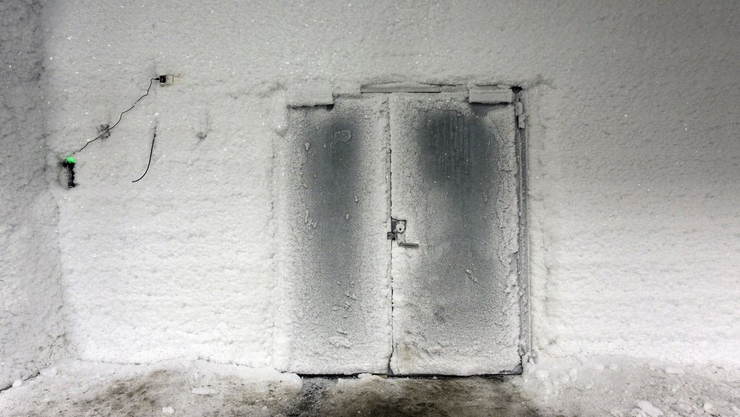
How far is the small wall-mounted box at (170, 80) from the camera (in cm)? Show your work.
Edge pixels: (158, 80), (181, 77)
Physical size ≈ 13.2 cm
Apparent size = √((181 − 158)² + (80 − 77)²) = 23 px
Focal length ≈ 360 px
Depth = focal length × physical size ÷ apparent size = 360 × 13.2 ÷ 23 = 206.6 cm
